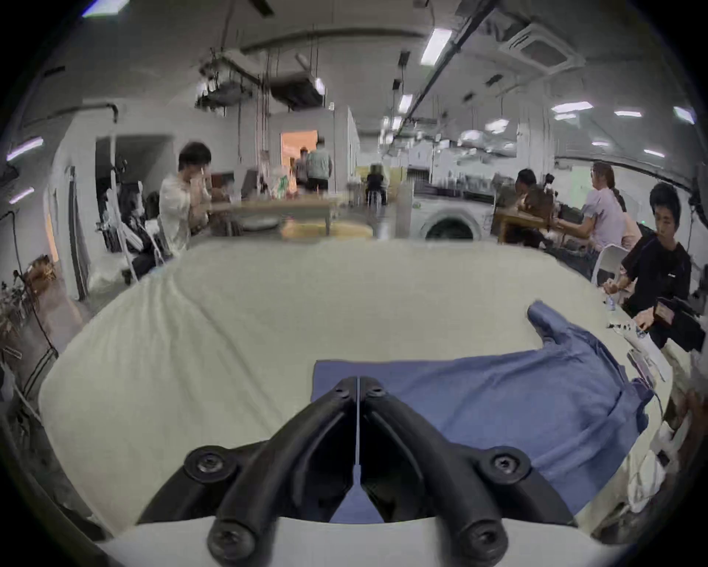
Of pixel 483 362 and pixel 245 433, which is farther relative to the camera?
pixel 483 362

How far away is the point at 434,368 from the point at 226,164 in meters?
6.216

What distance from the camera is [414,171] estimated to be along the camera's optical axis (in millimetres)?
6608

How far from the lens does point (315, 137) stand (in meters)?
5.132

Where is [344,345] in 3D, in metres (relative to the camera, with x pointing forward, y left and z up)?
(0.346, 0.017, -0.104)

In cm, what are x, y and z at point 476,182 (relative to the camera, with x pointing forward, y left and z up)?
(134.0, -95.2, 79.2)

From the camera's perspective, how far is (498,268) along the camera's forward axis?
68.2cm

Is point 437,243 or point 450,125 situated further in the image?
point 450,125

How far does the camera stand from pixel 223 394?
0.776 feet

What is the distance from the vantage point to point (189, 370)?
0.259 meters

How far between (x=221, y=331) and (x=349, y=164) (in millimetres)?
6372

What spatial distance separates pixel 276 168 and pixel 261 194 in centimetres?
23.3

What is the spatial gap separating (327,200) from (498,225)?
3.896 feet

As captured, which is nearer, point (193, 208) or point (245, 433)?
point (245, 433)

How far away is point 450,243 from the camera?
38.06 inches

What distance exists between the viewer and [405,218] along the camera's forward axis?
1.324 meters

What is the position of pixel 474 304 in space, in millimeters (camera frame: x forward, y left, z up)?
(463, -295, -50)

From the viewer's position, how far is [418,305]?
45.8cm

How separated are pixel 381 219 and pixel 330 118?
3.444 metres

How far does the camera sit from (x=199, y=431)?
178 mm

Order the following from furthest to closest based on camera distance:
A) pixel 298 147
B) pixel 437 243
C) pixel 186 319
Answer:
pixel 298 147
pixel 437 243
pixel 186 319

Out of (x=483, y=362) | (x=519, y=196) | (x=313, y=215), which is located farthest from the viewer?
(x=519, y=196)

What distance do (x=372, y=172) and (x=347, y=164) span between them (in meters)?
0.830
